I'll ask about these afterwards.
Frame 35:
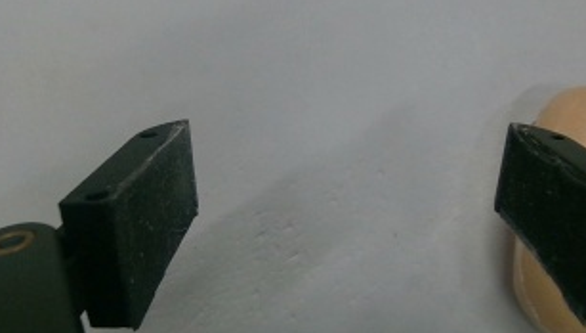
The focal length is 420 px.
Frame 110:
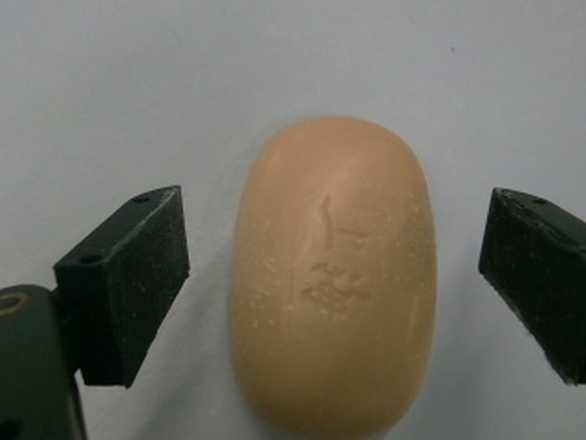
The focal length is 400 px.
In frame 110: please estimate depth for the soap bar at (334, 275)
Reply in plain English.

Measured from the camera, the soap bar at (334, 275) is 10.2 cm away.

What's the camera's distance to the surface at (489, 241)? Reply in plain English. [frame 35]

The surface at (489, 241) lies at roughly 13.7 cm from the camera.

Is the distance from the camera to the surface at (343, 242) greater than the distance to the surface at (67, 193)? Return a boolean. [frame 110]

False

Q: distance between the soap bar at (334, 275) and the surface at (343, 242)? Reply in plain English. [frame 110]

The distance from the soap bar at (334, 275) to the surface at (343, 242) is 0.9 cm.

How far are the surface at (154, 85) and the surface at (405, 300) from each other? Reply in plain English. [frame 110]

From the surface at (154, 85) to the surface at (405, 300) it is 11.5 cm.

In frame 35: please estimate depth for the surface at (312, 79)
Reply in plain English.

The surface at (312, 79) has a depth from the camera of 15.7 cm.

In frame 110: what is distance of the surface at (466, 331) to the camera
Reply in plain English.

As far as I can tell, the surface at (466, 331) is 12.6 cm from the camera.

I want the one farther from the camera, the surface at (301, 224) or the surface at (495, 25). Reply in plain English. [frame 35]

Seen from the camera, of the surface at (301, 224) and the surface at (495, 25) the further one is the surface at (495, 25).

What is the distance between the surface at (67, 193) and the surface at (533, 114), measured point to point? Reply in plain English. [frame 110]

The surface at (533, 114) lies at a distance from the surface at (67, 193) of about 17.1 cm.

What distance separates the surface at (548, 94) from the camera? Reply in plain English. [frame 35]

The camera is separated from the surface at (548, 94) by 16.0 cm.

